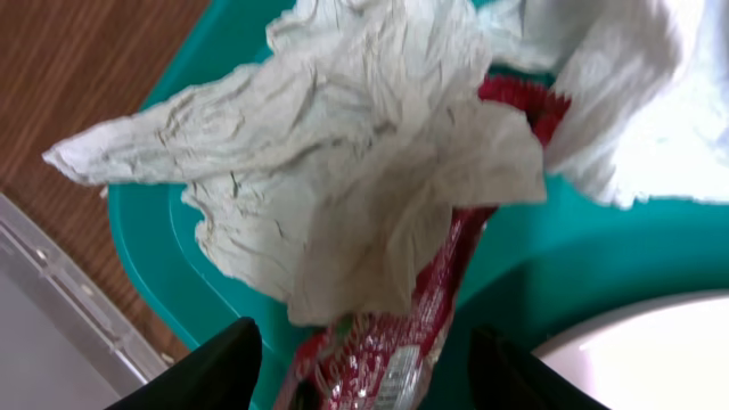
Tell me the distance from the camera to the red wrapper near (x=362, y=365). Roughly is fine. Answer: 4 inches
